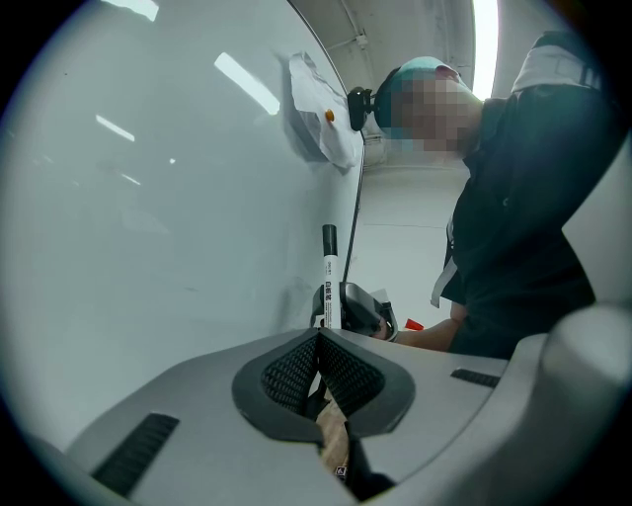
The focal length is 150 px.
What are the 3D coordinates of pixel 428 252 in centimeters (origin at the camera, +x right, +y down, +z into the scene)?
(132.8, -0.8, 154.0)

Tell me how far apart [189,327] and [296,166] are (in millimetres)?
235

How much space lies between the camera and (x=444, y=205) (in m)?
1.551

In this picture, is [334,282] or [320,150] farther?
[320,150]

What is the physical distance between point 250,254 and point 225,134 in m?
0.127

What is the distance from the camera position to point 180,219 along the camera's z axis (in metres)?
0.094

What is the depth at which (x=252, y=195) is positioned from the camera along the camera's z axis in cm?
14.9

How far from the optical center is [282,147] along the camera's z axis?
0.172 m

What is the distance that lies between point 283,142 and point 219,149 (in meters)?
0.094

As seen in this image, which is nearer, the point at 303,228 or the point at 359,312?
the point at 359,312

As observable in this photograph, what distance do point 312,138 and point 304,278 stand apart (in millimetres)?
242

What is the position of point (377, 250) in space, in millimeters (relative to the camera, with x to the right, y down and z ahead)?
(770, -34, 1805)

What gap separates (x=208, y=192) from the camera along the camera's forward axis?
0.110 metres

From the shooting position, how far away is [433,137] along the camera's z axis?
138.8 centimetres

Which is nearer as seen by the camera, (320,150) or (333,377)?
(333,377)

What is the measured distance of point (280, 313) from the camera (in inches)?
8.14

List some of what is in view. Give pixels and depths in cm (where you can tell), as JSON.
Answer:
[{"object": "paper sheet", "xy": [318, 115]}, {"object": "marker", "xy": [330, 271], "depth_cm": 14.5}, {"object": "whiteboard", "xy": [149, 198]}]

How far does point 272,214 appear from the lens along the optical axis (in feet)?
0.576
